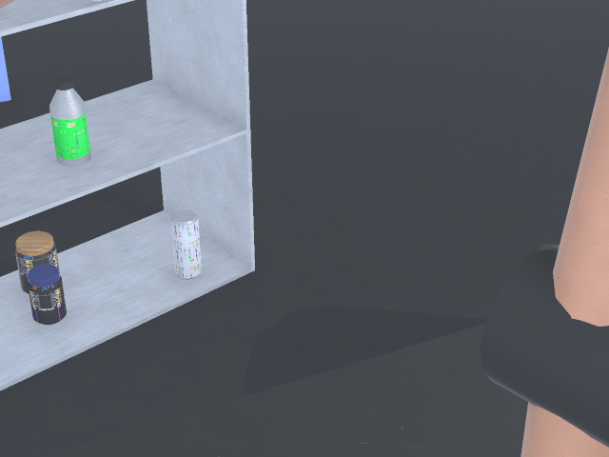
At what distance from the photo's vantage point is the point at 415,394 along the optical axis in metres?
0.949

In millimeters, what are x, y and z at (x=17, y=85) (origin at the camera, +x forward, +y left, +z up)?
(3001, 793, 396)

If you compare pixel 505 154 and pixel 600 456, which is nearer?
pixel 600 456

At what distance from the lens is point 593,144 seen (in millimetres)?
618

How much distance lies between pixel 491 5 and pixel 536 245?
1454mm

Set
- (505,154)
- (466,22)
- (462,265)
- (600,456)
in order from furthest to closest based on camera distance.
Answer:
(466,22) > (505,154) > (462,265) > (600,456)

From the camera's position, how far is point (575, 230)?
636 mm

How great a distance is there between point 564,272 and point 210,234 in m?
1.673

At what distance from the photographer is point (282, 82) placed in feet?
9.877

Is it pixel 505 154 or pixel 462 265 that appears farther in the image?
pixel 505 154

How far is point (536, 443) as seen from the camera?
70.1 centimetres

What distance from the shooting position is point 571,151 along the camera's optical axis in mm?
2651

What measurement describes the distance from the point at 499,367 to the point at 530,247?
5.392ft

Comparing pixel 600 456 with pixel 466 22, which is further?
pixel 466 22

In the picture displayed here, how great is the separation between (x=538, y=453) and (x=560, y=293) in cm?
11.8

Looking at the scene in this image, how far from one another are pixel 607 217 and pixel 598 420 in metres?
0.121

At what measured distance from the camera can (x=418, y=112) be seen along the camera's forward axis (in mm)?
2841

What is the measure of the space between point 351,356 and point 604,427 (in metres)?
1.345

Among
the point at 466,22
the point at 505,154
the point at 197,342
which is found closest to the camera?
the point at 197,342

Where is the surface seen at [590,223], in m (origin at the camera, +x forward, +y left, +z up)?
(0.623, -0.164, 0.003)

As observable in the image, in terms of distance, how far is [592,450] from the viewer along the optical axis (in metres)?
0.675

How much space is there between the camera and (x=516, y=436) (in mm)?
904

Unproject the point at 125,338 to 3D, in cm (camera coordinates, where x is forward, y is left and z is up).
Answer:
(202.1, 33.4, -20.5)
